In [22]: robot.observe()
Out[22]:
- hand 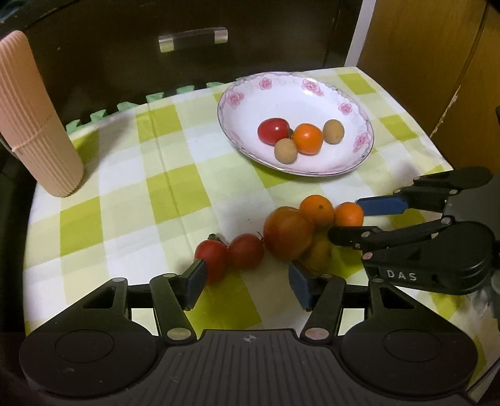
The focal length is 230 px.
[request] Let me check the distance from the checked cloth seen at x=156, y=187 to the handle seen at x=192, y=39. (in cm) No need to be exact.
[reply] 20
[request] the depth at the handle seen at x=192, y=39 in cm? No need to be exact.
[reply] 23
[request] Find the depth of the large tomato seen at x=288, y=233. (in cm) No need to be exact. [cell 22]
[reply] 17
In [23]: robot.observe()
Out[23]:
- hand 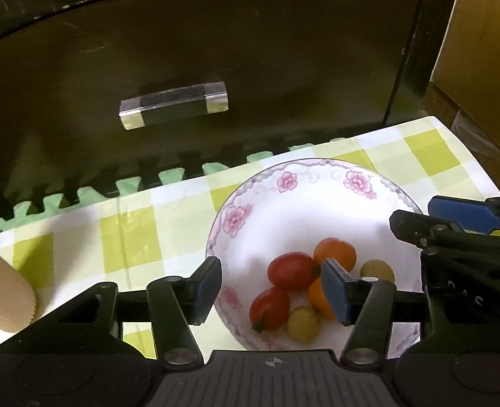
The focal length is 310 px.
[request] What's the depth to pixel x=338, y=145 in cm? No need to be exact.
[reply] 32
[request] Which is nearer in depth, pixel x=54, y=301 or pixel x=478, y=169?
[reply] pixel x=54, y=301
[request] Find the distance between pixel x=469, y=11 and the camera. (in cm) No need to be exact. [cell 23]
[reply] 54
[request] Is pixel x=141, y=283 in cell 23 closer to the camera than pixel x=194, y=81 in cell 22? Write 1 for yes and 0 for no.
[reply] 1
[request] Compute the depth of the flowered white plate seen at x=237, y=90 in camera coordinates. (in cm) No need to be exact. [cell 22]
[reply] 26
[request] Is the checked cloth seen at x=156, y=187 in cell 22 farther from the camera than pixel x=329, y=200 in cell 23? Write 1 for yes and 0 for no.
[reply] 0
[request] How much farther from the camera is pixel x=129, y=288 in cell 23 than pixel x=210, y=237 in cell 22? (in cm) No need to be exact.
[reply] 5
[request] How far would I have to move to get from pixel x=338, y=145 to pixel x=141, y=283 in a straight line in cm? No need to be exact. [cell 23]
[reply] 24
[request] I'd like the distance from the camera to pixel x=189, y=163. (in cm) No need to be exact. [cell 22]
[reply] 24
